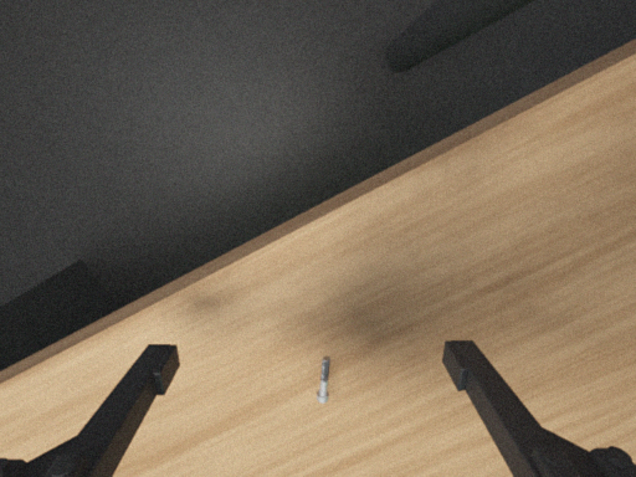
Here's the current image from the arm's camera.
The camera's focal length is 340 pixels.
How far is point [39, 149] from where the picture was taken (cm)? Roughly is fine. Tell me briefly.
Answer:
101cm.
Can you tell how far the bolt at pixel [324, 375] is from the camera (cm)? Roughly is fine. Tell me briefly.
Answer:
Around 17cm.
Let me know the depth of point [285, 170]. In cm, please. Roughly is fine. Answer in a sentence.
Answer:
The camera is 107cm from point [285, 170].
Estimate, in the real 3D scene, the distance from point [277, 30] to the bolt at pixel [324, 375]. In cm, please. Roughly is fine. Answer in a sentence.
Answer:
It comes to 102cm.
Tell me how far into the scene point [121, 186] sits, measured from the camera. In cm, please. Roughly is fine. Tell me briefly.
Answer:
Approximately 105cm.
